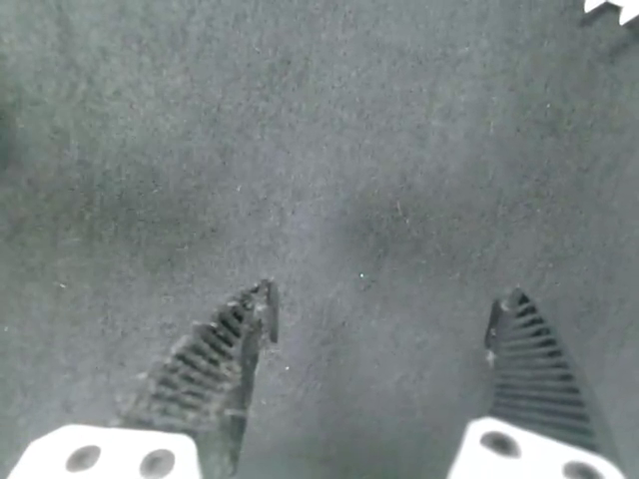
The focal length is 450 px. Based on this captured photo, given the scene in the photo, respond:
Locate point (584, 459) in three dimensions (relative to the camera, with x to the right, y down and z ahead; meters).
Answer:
(0.043, 0.036, 0.072)

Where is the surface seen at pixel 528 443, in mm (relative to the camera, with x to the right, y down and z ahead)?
(35, 34, 74)

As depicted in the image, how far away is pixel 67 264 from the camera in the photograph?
15.4cm

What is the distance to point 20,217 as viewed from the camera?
0.15 m

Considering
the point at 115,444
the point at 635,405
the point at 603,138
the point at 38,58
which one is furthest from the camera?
the point at 635,405

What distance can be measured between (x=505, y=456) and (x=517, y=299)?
0.05 metres

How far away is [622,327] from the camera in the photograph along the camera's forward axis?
0.580 ft

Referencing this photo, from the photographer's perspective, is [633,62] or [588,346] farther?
[588,346]

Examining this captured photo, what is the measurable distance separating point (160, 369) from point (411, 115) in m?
0.11

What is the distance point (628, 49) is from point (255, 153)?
0.13 metres

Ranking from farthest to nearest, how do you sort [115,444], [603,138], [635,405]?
[635,405] > [603,138] > [115,444]

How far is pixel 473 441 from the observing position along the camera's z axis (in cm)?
7.5

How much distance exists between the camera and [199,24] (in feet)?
0.46

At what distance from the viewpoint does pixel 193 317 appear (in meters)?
0.16

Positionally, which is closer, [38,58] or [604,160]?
[38,58]

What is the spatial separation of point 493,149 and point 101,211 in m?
0.13

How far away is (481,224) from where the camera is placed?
0.533ft

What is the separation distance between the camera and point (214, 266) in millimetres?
158

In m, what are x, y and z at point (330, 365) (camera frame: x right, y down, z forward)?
(0.006, 0.050, 0.170)

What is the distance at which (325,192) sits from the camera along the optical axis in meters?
0.15

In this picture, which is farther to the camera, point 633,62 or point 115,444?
point 633,62

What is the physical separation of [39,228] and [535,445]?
0.15 m

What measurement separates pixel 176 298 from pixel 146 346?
0.070 feet
